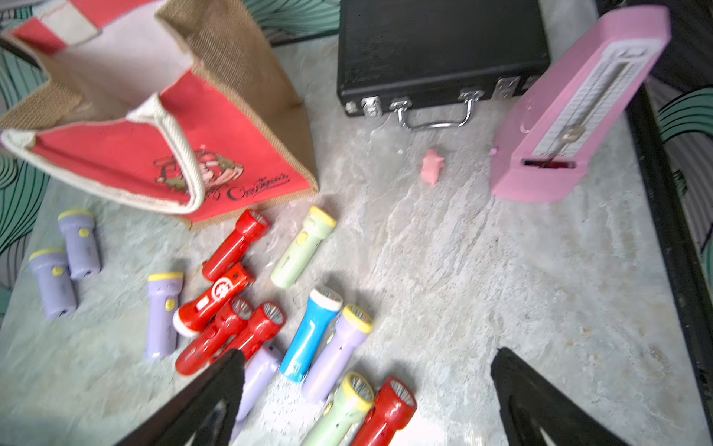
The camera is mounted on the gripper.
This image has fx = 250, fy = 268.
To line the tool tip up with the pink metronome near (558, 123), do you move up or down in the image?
Up.
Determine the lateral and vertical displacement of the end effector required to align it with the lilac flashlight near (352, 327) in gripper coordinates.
1.3 centimeters to the left / 17.1 centimeters down.
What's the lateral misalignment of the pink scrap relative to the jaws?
10.4 centimeters to the right.
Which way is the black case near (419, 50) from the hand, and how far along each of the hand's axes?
8.4 centimeters to the right / 13.3 centimeters up / 38.3 centimeters forward.
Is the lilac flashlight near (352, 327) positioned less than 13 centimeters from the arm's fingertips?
No.
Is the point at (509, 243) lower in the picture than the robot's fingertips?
No.
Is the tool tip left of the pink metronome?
Yes.
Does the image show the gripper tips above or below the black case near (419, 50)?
Below.
